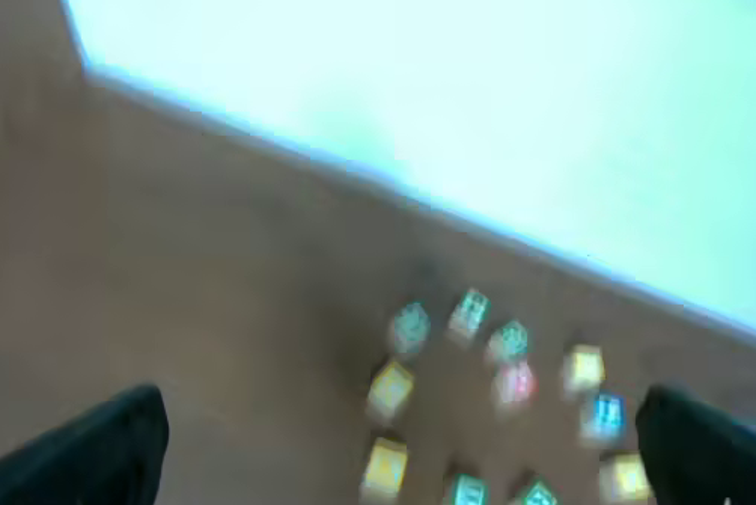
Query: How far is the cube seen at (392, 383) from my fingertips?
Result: ~380 millimeters
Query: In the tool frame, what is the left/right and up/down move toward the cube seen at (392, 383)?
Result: left by 6 millimeters; down by 253 millimeters
